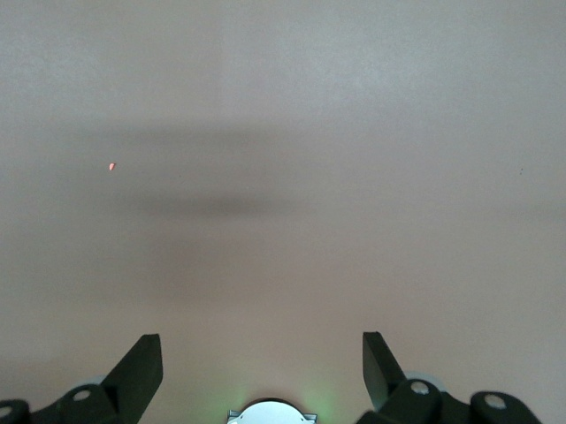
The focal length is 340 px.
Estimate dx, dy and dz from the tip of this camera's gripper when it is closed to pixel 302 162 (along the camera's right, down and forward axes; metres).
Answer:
(0.038, -0.139, 0.372)

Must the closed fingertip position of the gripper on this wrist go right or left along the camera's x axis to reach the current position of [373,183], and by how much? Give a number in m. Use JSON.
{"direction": "right", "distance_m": 0.151}

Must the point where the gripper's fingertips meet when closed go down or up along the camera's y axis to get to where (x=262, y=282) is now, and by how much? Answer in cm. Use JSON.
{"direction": "down", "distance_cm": 6.2}

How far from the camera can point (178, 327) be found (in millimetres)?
643

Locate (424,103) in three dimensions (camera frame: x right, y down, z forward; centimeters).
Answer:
(20.6, -16.2, 50.3)

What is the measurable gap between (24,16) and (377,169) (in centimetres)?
55.5

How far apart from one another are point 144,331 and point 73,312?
0.136 meters

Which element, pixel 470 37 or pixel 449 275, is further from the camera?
pixel 449 275

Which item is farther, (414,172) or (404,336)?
(404,336)

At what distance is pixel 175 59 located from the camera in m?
0.492

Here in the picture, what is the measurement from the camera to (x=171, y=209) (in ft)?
1.860

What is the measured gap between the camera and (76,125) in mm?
526

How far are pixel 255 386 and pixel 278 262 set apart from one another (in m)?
0.283

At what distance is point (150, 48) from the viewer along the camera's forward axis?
0.488m

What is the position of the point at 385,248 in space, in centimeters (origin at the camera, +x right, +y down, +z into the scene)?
(16.9, 6.0, 57.9)

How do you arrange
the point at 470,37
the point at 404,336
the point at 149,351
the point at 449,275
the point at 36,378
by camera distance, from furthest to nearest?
1. the point at 36,378
2. the point at 404,336
3. the point at 449,275
4. the point at 470,37
5. the point at 149,351

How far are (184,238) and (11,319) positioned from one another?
0.391 meters

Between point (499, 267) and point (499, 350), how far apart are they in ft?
0.588

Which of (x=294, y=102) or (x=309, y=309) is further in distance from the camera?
(x=309, y=309)

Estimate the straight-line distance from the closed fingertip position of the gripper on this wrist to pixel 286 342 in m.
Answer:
0.517

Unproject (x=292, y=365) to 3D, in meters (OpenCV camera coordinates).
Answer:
(0.014, 0.297, 0.665)

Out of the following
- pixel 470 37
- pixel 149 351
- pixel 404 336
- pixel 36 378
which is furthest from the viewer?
pixel 36 378

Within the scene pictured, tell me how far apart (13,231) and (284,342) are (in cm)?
51.9

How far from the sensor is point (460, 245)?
0.574m

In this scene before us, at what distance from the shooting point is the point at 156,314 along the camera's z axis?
2.084ft

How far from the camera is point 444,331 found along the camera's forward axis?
0.631 meters

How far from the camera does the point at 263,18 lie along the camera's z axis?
47.2cm
